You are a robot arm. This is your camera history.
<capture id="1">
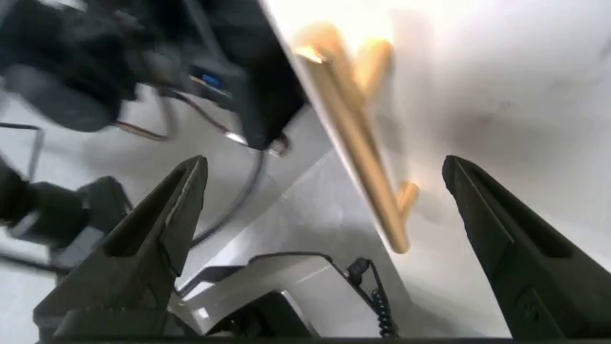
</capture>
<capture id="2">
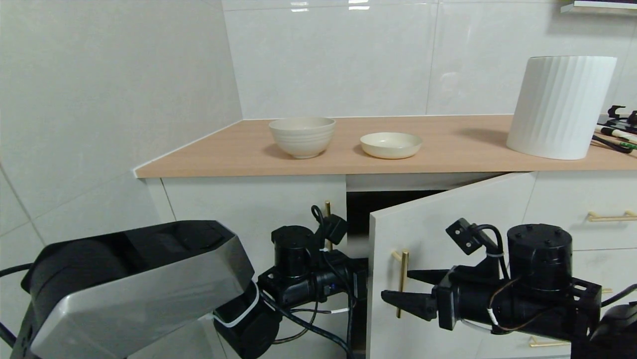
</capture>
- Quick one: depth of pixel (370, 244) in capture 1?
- The depth at pixel (370, 244) in capture 1 is 78.3 cm.
